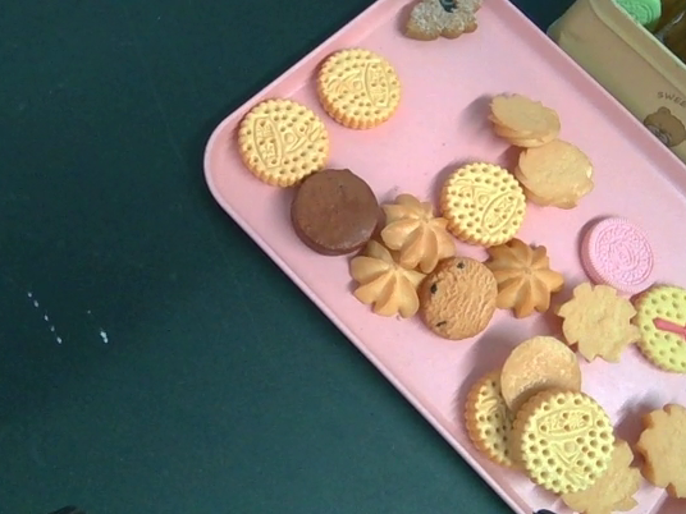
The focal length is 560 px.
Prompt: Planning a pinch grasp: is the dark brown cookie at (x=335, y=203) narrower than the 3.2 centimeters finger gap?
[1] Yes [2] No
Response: [2]

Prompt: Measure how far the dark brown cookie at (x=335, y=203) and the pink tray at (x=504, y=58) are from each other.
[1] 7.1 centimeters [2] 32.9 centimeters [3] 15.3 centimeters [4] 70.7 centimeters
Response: [3]

